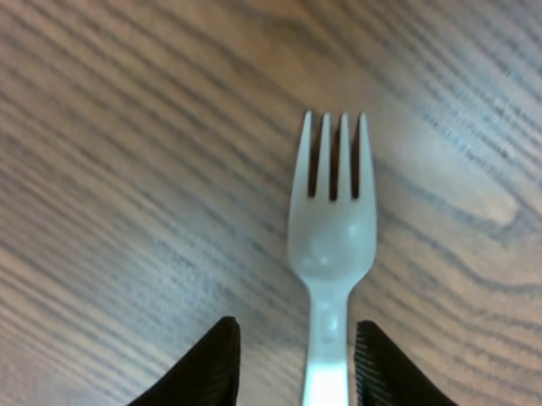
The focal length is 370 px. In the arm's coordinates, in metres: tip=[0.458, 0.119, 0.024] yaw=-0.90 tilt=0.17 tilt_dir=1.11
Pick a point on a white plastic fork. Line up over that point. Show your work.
White plastic fork: at (332, 226)
Where the gripper would land: (303, 279)
Error right in the image ≈ 0.009 m
Error up in the image ≈ 0.020 m
Image right, in the arm's axes = (cos(yaw), sin(yaw)) = (cos(-0.90), sin(-0.90)) = (0.622, -0.783)
Image up, in the arm's axes = (-sin(yaw), cos(yaw)) = (0.783, 0.622)
Move = error right * image right + error up * image up = 0.009 * (0.622, -0.783) + 0.020 * (0.783, 0.622) = (0.021, 0.005) m
Target = tip + move = (0.458, 0.119) + (0.021, 0.005) = (0.479, 0.124) m
Distance to move = sqrt(0.021^2 + 0.005^2) = 0.022 m
Lined up already (within 0.02 m)? 0.022 >= 0.02, so no
